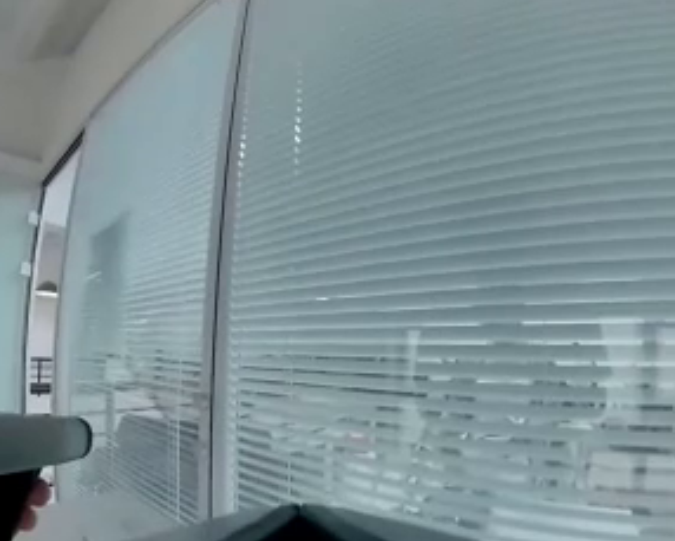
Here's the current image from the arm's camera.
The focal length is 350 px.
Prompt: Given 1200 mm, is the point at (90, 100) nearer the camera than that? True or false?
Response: False.

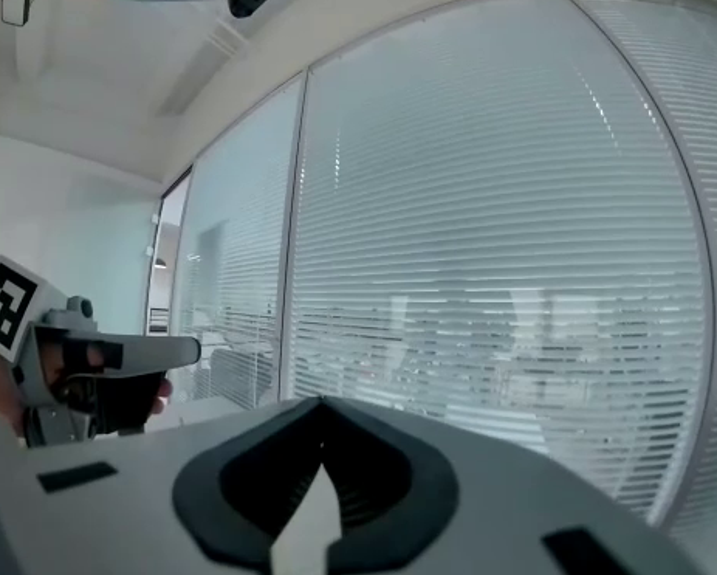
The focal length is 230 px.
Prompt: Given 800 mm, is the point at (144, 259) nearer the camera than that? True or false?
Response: False.

